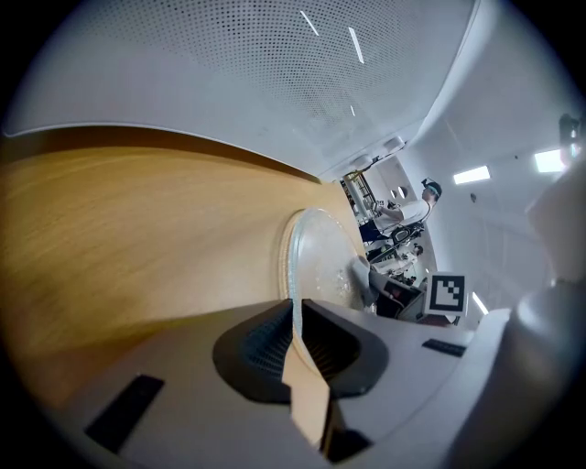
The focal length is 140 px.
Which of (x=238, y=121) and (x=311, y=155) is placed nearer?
(x=238, y=121)

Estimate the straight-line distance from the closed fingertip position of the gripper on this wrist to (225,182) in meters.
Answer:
0.122

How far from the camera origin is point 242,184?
0.423 feet

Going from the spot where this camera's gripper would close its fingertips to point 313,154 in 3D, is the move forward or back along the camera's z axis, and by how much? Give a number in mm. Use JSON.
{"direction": "forward", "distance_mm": 69}

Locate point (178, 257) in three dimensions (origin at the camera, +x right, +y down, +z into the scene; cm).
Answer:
(-6.7, 1.3, 6.6)

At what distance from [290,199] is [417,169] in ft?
15.329

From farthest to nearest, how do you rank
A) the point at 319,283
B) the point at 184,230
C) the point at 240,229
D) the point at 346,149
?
the point at 346,149
the point at 319,283
the point at 240,229
the point at 184,230

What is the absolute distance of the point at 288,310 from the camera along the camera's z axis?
3.69 inches

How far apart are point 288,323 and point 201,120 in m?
0.157

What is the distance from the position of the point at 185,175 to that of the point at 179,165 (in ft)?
0.033

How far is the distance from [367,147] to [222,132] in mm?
241

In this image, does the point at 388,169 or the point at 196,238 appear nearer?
the point at 196,238

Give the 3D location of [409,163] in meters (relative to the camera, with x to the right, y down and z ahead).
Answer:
(3.210, -1.979, 2.933)

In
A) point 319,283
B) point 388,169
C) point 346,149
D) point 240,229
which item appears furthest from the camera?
point 388,169

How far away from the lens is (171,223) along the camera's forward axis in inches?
2.68

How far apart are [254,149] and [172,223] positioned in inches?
3.98

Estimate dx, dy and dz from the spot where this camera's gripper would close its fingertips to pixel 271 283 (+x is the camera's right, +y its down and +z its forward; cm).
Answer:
(-2.7, -1.1, 0.4)

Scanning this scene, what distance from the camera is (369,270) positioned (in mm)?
266

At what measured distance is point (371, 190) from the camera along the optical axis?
3.862 meters

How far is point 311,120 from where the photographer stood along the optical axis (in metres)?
0.112

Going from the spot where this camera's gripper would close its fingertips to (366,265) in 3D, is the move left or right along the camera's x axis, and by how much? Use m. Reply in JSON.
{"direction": "right", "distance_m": 0.150}

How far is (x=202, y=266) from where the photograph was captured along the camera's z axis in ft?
0.250

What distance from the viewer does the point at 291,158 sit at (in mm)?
168

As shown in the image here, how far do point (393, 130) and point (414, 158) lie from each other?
454.2 cm

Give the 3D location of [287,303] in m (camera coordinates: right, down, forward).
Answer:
(-0.005, 0.052, 0.097)

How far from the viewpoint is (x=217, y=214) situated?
97 mm
